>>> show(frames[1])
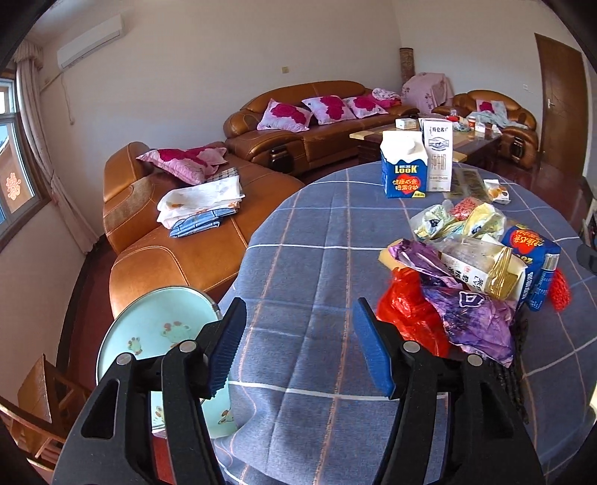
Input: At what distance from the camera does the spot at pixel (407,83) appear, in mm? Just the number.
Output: 2843
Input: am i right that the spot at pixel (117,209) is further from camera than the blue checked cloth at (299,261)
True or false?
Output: True.
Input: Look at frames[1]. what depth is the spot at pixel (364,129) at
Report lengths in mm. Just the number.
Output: 2027
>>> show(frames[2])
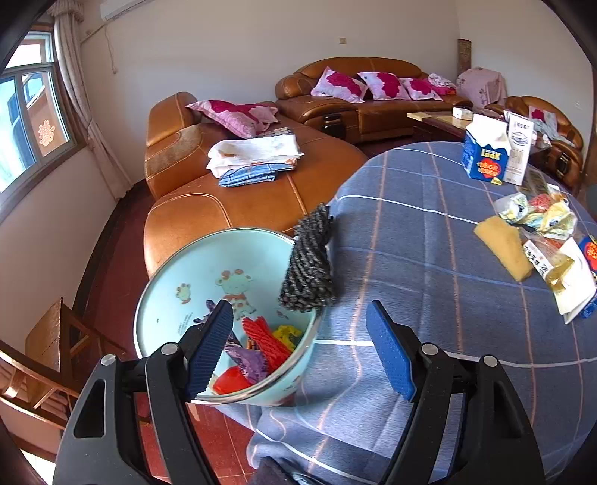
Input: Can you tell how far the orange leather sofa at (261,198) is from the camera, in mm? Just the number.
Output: 797
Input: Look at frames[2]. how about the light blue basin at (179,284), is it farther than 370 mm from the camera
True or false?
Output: False.
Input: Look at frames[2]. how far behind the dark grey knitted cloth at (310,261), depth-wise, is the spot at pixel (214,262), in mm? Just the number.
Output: 129
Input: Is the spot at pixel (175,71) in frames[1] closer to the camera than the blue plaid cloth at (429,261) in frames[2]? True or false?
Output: False.
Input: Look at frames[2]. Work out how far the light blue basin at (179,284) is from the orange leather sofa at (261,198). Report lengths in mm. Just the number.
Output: 550
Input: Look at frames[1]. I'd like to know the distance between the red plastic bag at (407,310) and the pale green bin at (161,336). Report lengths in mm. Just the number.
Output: 383
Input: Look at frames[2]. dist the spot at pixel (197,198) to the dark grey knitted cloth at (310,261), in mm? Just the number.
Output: 784
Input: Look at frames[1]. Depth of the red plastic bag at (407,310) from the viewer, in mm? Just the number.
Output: 168
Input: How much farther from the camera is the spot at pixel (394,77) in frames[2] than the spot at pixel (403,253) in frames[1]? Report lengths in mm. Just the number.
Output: 1705
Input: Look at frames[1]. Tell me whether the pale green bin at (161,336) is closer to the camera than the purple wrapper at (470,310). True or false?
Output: False.
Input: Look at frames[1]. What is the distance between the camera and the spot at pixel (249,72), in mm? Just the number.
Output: 2074
